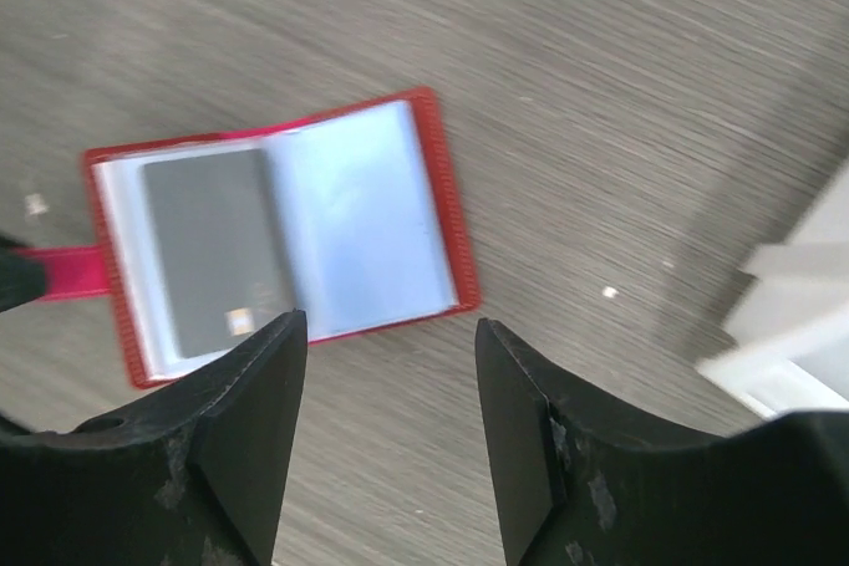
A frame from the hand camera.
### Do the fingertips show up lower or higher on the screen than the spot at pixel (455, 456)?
In the photo, the fingertips appear higher than the spot at pixel (455, 456).

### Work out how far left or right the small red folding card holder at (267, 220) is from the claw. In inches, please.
About 2.2 inches left, I think.

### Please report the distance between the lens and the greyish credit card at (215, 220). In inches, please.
It's about 9.5 inches away.

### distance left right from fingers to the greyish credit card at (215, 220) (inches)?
Should be 3.1 inches left.

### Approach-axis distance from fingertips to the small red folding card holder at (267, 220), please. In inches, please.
Close to 3.7 inches.

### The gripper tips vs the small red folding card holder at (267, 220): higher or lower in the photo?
The gripper tips are lower in the photo.

